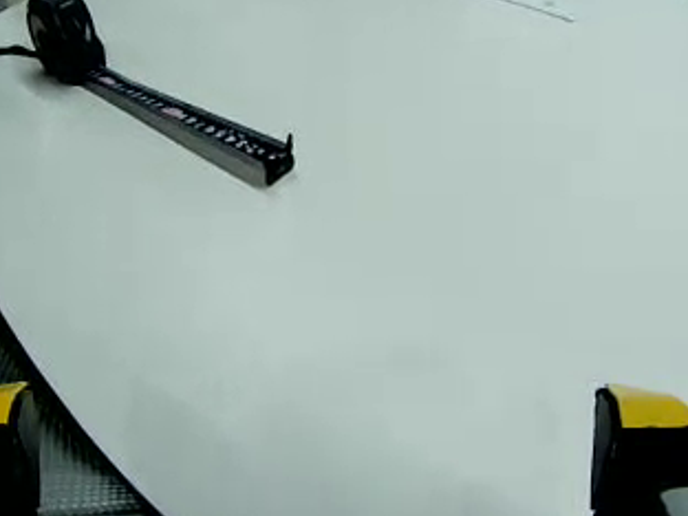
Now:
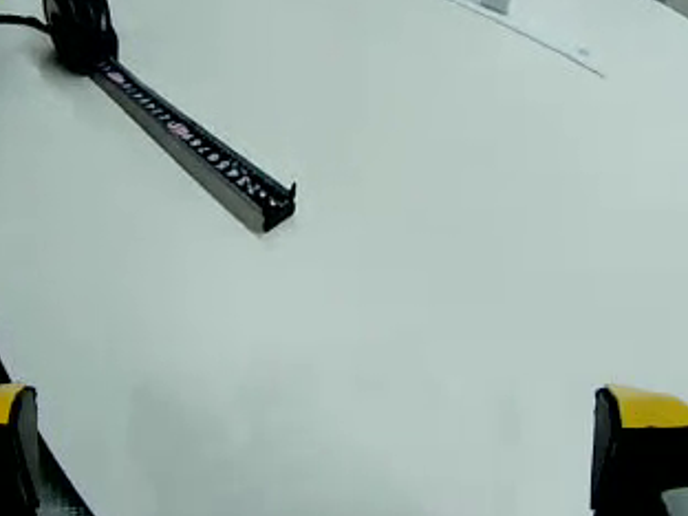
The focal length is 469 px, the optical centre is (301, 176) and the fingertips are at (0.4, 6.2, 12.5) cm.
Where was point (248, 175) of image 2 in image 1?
[245, 138]
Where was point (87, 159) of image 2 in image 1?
[87, 153]
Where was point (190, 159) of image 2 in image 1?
[187, 136]
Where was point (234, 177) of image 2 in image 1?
[232, 142]
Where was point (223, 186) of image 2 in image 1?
[221, 152]
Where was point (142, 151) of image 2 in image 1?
[138, 137]
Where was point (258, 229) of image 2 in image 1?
[261, 184]
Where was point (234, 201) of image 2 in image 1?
[234, 163]
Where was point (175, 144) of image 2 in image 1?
[171, 125]
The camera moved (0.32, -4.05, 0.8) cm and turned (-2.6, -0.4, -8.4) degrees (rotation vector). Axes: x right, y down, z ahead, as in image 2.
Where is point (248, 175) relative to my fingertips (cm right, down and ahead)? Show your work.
In image 1: (245, 138)
Lens distortion: small
Corrected for the turn = (245, 138) rotated by (2.6, 0.4, 8.4) degrees = (256, 109)
Disparity in y = 109 − 175 = -66 px
Pixels from centre = 109 − 176 = -67 px
Depth = (focal length × move down − pixels from centre × move ahead) / disparity = (469 × (-4.05) − (-67) × 0.8) / (-66) = (-1899.45 − (-53.6)) / (-66) = -1845.85 / (-66) = 28.0 cm
Right of the camera = (x − centre x) × depth / focal length = (248 − 301) × 28.0 / 469 = -3.2 cm
Down from the camera = (y − centre y) × depth / focal length = (175 − 176) × 28.0 / 469 = -0.1 cm
From the fingertips = (right, down, depth) − fingertips = (-3.2, -0.1, 28.0) − (0.4, 6.2, 12.5) = (-3.6, -6.3, 15.5) cm
If I closed now, would that point be between the fingertips? no
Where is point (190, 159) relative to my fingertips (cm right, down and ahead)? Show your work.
In image 1: (187, 136)
Lens distortion: small
Corrected for the turn = (187, 136) rotated by (2.6, 0.4, 8.4) degrees = (198, 99)
Disparity in y = 99 − 159 = -60 px
Pixels from centre = 99 − 176 = -77 px
Depth = (focal length × move down − pixels from centre × move ahead) / disparity = (469 × (-4.05) − (-77) × 0.8) / (-60) = (-1899.45 − (-61.6)) / (-60) = -1837.85 / (-60) = 30.6 cm
Right of the camera = (x − centre x) × depth / focal length = (190 − 301) × 30.6 / 469 = -7.2 cm
Down from the camera = (y − centre y) × depth / focal length = (159 − 176) × 30.6 / 469 = -1.1 cm
From the fingertips = (right, down, depth) − fingertips = (-7.2, -1.1, 30.6) − (0.4, 6.2, 12.5) = (-7.6, -7.3, 18.1) cm
If I closed now, would that point be between the fingertips? no
